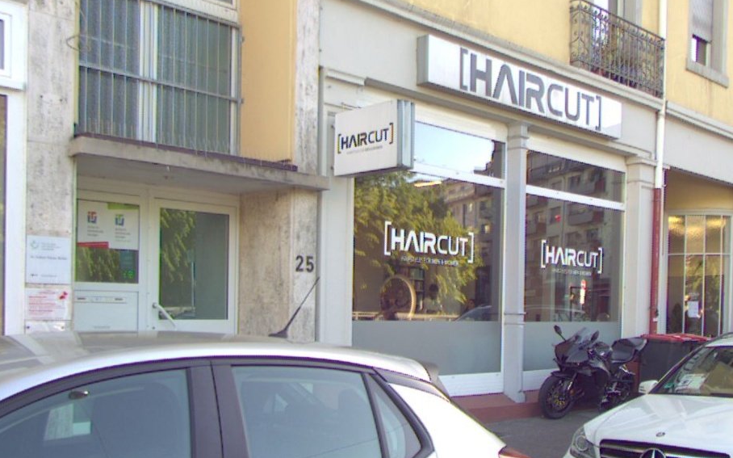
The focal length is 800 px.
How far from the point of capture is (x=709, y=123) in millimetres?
13723

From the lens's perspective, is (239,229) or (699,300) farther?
(699,300)

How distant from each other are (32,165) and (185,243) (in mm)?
3266

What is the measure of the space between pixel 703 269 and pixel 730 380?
11.4 m

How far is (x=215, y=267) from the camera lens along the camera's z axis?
865 cm

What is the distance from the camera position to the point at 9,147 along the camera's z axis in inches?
236

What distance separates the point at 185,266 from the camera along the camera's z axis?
361 inches

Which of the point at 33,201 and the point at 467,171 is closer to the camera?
the point at 33,201

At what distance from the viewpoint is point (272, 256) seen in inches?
312

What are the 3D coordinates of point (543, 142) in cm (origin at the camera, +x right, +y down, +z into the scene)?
(234, -108, 1094)

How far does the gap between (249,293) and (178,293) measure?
1.49m

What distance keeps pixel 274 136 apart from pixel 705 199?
10639 mm

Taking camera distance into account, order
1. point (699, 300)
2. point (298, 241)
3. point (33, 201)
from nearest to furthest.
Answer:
1. point (33, 201)
2. point (298, 241)
3. point (699, 300)

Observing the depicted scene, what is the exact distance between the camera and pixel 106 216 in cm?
734

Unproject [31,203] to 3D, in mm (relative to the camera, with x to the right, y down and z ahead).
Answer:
(-2549, -184, 6039)

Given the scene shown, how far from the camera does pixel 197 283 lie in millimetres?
8926

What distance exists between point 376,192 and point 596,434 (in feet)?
34.6

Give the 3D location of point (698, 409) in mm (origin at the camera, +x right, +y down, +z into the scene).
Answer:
(2230, 1172, 5398)

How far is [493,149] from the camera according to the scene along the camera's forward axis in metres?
10.3

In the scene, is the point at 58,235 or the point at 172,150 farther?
the point at 172,150

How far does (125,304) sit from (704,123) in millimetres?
10263

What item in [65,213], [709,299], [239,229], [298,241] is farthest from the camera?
[709,299]

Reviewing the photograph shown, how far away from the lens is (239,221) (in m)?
8.35
